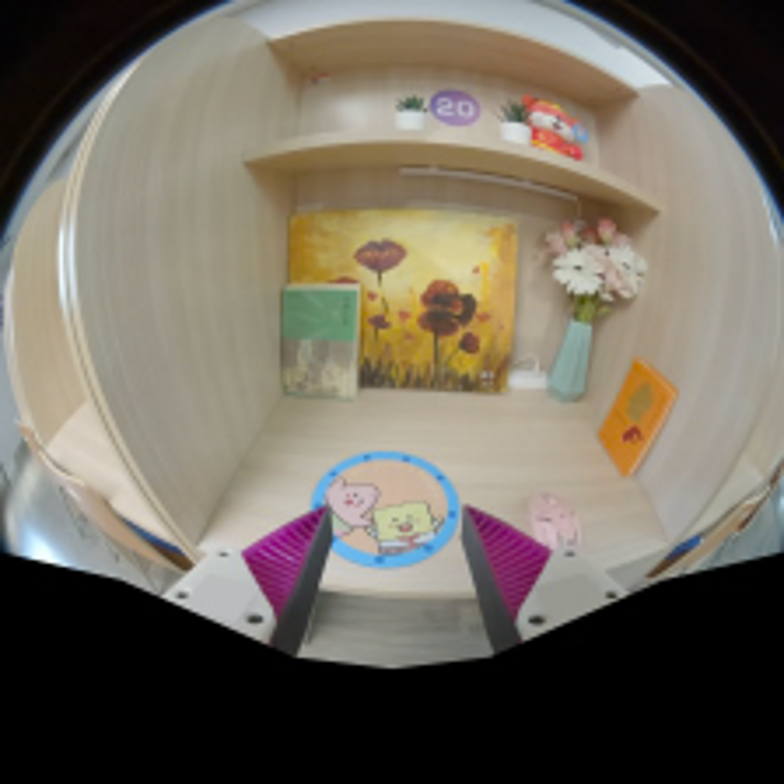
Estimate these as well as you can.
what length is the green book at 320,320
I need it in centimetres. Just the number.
24.0
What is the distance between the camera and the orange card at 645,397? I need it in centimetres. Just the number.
40.0
